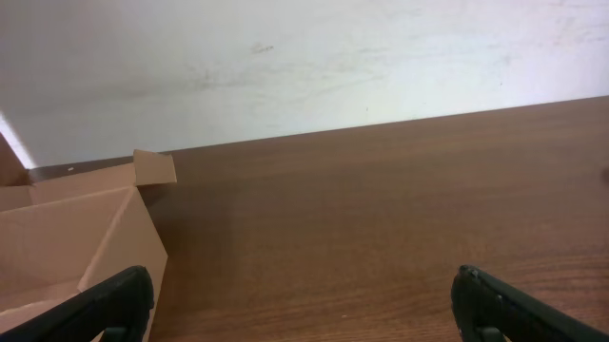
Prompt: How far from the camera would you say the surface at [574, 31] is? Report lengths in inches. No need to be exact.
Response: 22

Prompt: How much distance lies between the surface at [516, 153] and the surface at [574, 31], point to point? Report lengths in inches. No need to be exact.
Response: 12

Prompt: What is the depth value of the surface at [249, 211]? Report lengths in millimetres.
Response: 421

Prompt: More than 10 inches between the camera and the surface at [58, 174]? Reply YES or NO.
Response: YES.

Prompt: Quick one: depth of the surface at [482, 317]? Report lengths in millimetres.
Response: 80

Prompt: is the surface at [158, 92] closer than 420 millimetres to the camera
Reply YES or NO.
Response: NO.

